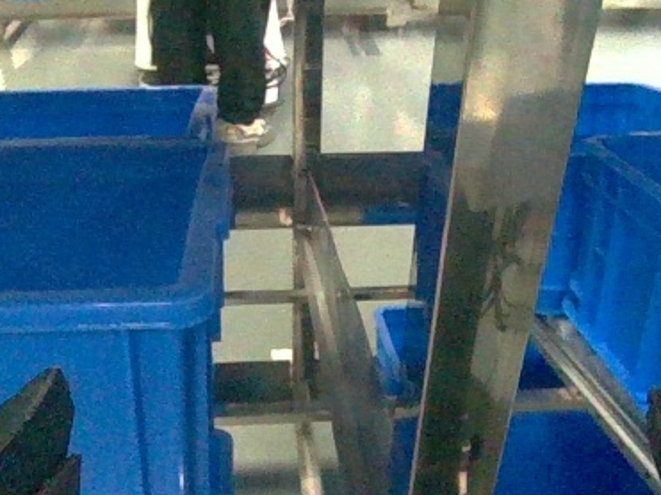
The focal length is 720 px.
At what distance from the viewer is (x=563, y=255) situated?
658 mm

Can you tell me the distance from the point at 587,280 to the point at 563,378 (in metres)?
0.12

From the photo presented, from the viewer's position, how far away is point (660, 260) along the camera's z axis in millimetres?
510

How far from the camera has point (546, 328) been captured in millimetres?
716

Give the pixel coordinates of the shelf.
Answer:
(505, 216)

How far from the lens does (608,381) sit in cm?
60.9

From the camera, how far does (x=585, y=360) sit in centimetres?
64.7

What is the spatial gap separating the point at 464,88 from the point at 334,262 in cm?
57.4

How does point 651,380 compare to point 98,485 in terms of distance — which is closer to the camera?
point 98,485

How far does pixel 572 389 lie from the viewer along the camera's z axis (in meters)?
0.66

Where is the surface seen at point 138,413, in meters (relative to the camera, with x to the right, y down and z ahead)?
(-0.102, 0.088, 0.381)

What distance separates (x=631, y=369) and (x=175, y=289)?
0.38 metres

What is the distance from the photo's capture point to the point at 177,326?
13.32 inches

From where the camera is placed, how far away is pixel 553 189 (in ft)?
0.73

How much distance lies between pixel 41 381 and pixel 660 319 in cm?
50.4

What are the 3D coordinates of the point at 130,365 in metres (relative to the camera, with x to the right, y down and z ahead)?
(-0.100, 0.059, 0.361)
